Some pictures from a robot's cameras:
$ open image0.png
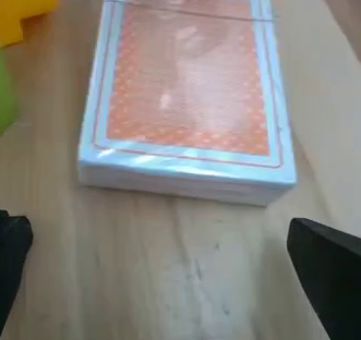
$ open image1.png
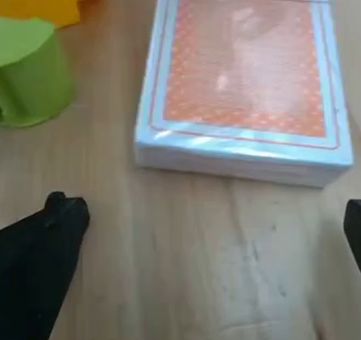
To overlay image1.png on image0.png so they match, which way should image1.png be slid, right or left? Left.
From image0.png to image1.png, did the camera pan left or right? Left.
